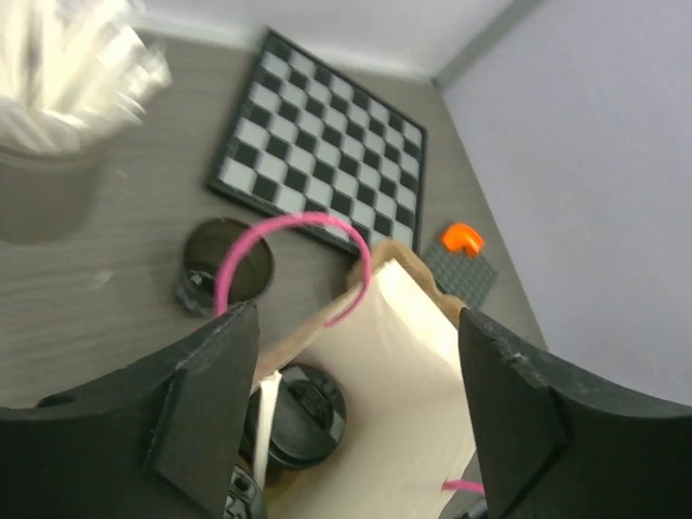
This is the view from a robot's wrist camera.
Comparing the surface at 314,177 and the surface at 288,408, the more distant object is the surface at 314,177.
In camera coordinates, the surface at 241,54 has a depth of 686 millimeters.
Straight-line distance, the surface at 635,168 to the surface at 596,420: 794 millimeters.
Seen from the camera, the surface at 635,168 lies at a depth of 715 millimeters.
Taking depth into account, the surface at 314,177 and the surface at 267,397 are 385 millimeters apart.
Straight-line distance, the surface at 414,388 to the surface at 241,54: 556 millimeters.
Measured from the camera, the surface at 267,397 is 318 millimeters away.
